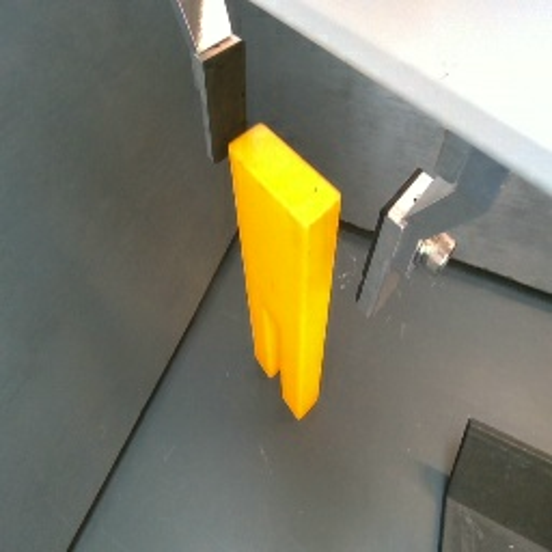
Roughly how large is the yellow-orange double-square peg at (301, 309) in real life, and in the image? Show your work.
Actual size ≈ 14.8 cm
Endpoints: (279, 138), (314, 403)
Apparent size = sqrt((314 - 279)^2 + (403 - 138)^2) = 267 px
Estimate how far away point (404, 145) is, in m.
0.298
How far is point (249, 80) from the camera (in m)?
0.340
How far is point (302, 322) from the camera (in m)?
0.167
